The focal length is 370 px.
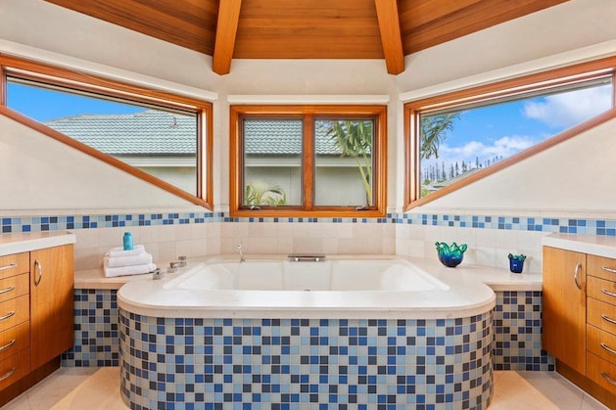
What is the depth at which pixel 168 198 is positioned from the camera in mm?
3037

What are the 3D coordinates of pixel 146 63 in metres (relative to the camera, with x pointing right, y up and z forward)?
(-1.27, 1.12, 2.89)

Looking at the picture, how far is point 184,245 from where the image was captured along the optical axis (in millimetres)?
3106

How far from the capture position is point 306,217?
3.29 meters

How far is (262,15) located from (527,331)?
9.79 ft

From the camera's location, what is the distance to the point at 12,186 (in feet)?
7.67

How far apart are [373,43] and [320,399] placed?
275 centimetres

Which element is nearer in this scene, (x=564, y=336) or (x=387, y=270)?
(x=564, y=336)

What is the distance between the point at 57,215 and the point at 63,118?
70 centimetres

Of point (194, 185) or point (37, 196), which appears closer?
point (37, 196)

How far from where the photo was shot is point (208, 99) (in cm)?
318

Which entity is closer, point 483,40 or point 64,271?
point 64,271

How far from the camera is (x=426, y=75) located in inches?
122

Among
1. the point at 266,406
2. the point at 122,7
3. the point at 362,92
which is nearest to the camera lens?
the point at 266,406

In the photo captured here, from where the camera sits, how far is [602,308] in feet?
5.88

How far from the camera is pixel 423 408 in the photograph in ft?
5.52

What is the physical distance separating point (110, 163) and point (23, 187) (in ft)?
1.80

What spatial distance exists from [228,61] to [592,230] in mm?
2966

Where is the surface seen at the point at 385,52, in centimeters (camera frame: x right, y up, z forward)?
(65, 128, 306)

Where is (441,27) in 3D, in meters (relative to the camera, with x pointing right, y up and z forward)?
(1.06, 1.41, 2.90)

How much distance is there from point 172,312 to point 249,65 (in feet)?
7.59

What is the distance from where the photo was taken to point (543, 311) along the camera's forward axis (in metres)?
2.20

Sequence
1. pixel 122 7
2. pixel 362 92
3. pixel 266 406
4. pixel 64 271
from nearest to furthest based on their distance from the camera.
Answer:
pixel 266 406 < pixel 64 271 < pixel 122 7 < pixel 362 92
